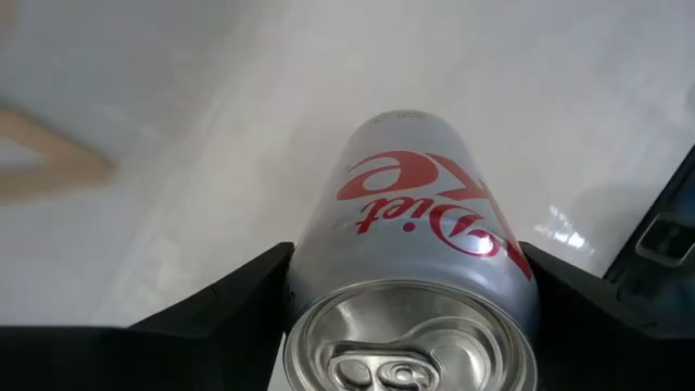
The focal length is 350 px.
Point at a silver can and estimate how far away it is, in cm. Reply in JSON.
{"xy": [418, 232], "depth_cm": 7.4}
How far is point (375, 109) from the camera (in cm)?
31.1
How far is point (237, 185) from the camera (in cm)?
30.6
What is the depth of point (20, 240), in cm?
28.8
